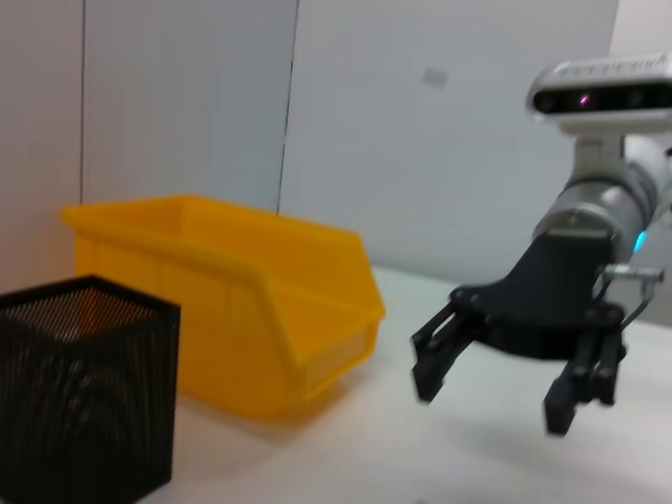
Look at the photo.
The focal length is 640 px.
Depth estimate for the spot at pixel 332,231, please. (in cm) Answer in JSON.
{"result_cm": 53.0}
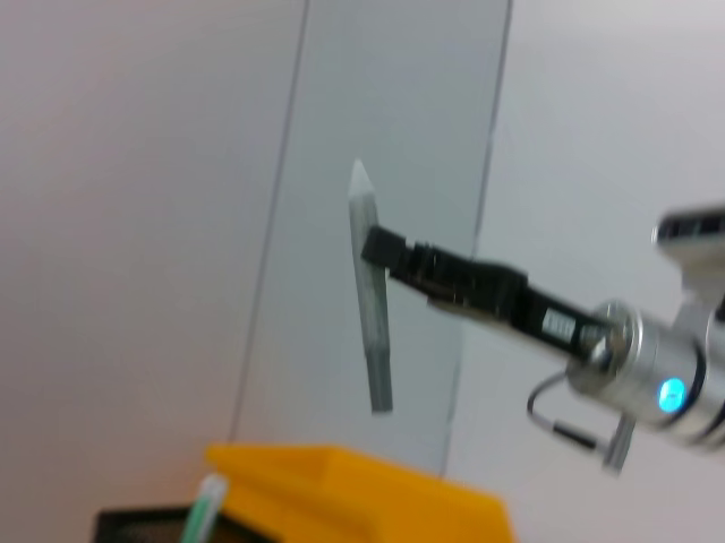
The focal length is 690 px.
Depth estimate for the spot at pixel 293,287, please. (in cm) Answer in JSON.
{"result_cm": 65.8}
